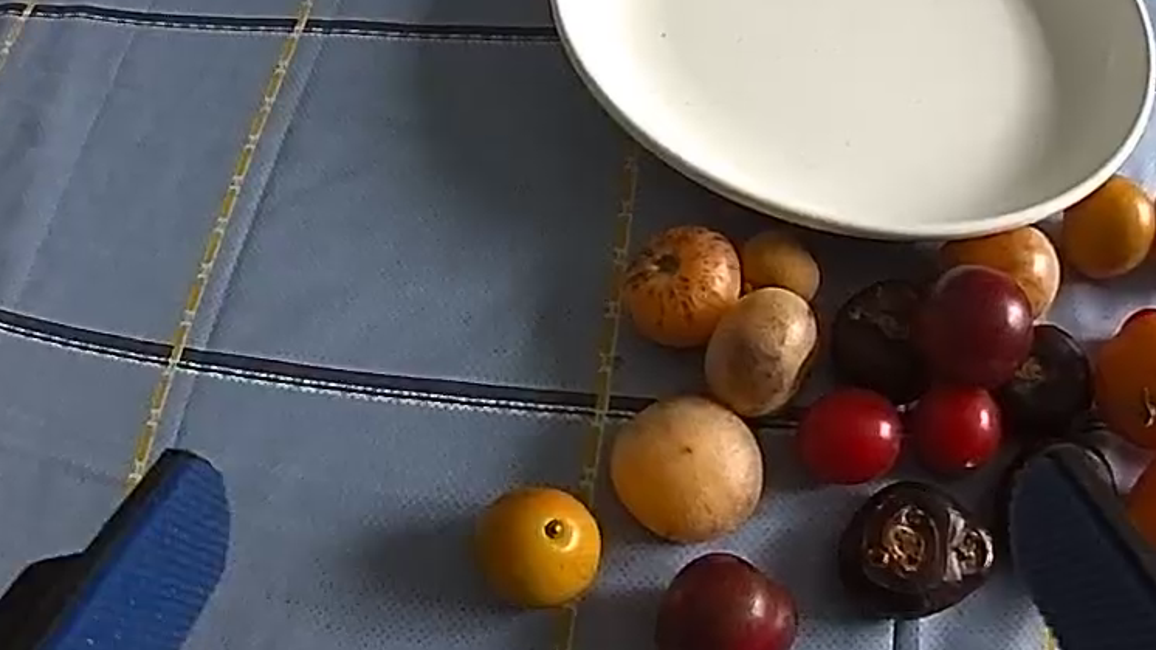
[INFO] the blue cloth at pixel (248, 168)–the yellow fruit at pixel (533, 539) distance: 7.9 inches
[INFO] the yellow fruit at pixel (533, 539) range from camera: 10.0 inches
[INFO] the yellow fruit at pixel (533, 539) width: 1.4 inches
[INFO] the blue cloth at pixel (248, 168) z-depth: 14.5 inches
